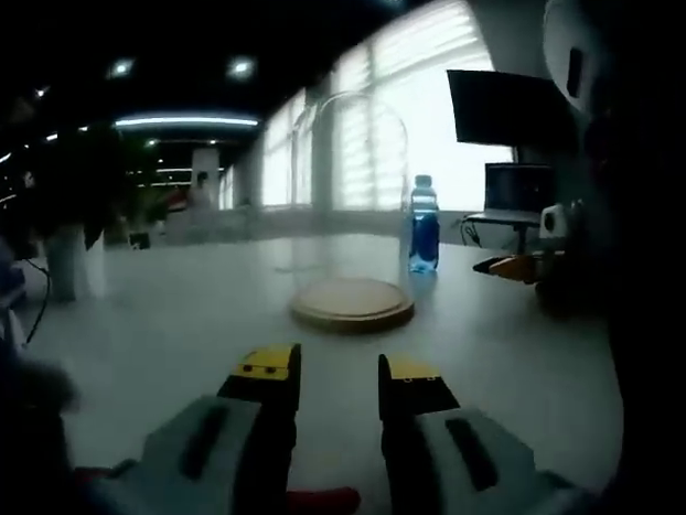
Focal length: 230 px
Tell me how far into the scene the dark monitor located at column 499, row 108 sits, measured from the camera. Measure in cm.
Answer: around 68.7 centimetres
is the spot at pixel column 268, row 168 further away than 800 centimetres from cam
Answer: nope
What's the z-distance of the spot at pixel column 502, row 365 from the camera, in cm?
Answer: around 15.8 centimetres
Need the closer of the spot at pixel column 422, row 64 and the spot at pixel column 415, row 332 to the camera.
Answer: the spot at pixel column 415, row 332
